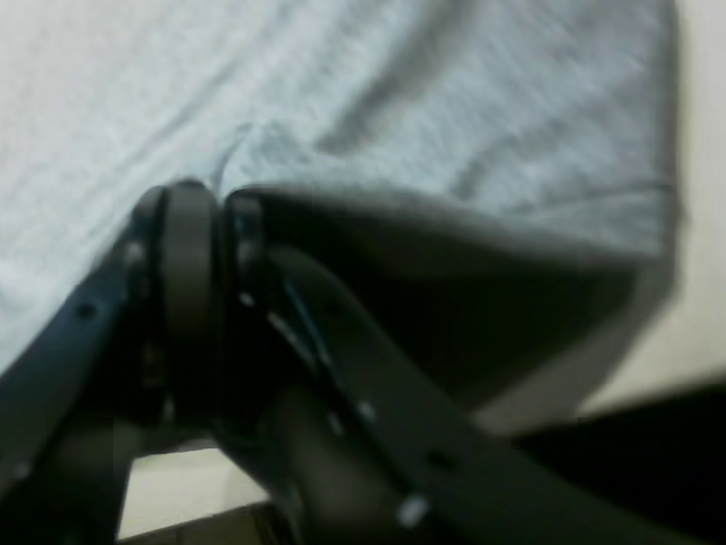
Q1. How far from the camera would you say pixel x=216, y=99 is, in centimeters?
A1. 25.3 cm

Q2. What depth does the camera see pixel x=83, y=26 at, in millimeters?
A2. 325 mm

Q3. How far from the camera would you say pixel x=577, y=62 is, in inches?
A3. 7.3 in

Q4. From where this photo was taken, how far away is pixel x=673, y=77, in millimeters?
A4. 174 mm

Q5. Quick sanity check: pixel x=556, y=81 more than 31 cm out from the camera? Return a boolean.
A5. False

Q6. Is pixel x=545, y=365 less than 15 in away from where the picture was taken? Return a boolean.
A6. True

